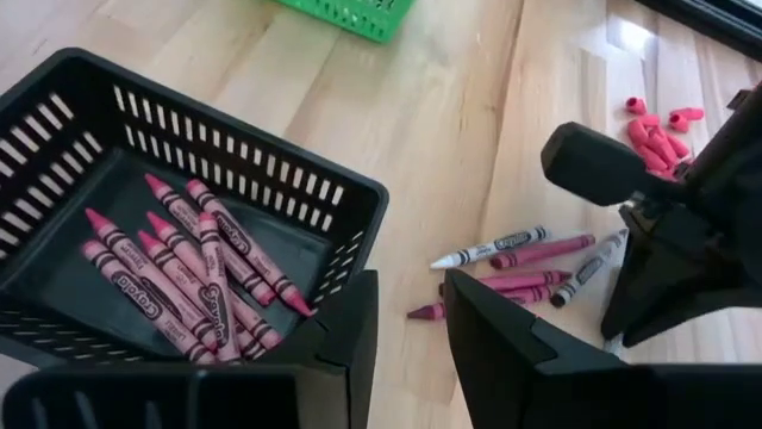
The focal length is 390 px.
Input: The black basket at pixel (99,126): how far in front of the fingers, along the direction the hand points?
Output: 3.7 inches
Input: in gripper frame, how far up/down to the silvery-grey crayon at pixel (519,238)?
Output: down 1.7 inches
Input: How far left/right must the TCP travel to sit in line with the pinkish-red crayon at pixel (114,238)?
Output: left 5.3 inches
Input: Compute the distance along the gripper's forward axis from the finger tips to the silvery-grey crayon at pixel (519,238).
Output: 5.1 inches
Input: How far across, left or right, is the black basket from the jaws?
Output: left 5.8 inches
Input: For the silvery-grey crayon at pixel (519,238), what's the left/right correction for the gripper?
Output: right 3.1 inches
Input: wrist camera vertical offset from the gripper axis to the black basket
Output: up 1.2 inches
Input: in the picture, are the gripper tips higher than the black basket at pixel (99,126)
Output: no
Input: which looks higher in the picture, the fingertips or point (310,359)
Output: the fingertips
